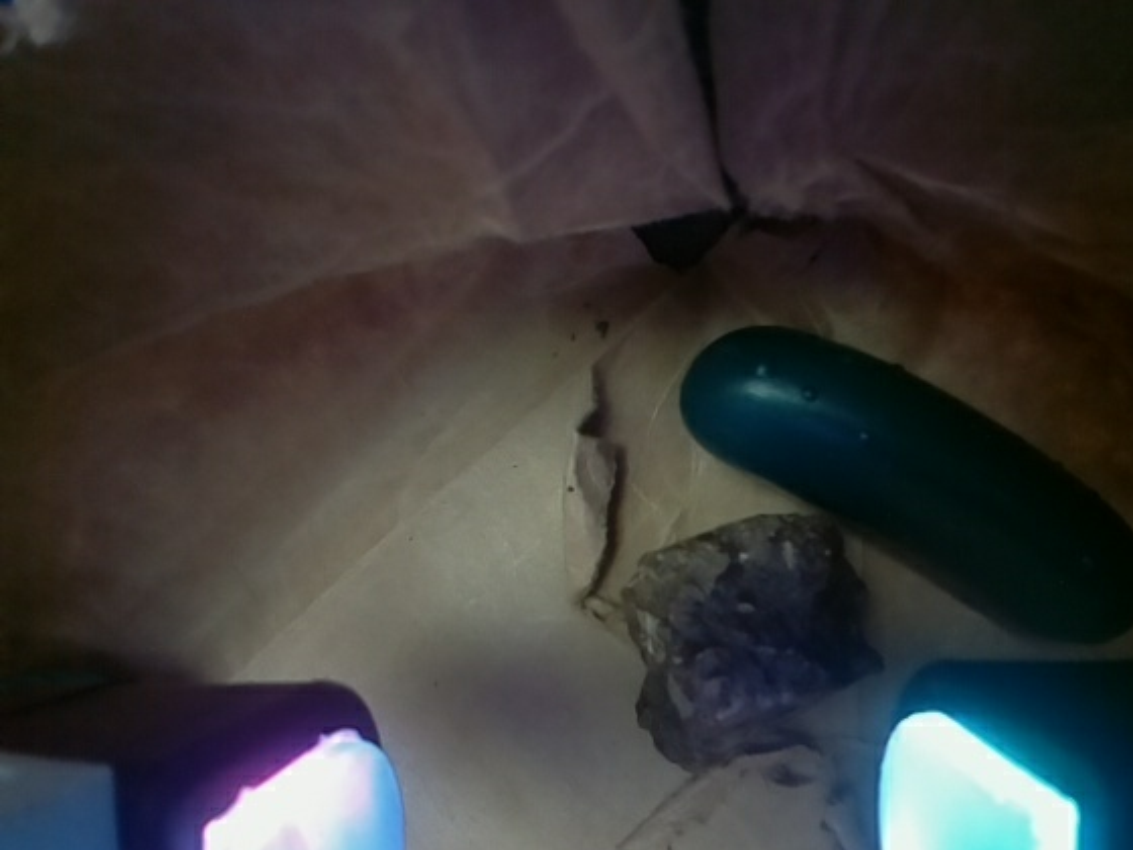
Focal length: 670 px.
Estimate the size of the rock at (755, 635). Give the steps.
Real size ~ 3.2 cm
Opposite edges: (646, 665), (862, 606)
Size in the image = sqrt((862 - 646)**2 + (665 - 606)**2) = 224 px
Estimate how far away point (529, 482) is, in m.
0.113
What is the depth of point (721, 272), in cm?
10.8
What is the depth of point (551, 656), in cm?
10.9
